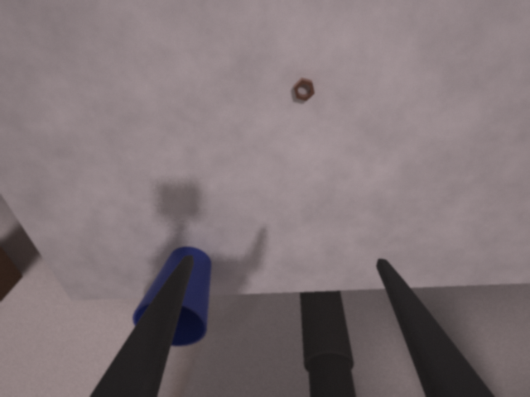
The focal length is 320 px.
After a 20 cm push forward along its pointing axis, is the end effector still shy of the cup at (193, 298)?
No
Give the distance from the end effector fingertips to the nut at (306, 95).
22 cm
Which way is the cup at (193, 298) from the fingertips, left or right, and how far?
10 cm left
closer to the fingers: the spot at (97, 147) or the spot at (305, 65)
The spot at (305, 65)
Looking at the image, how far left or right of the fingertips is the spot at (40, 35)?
23 cm left
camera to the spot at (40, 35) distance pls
32 cm
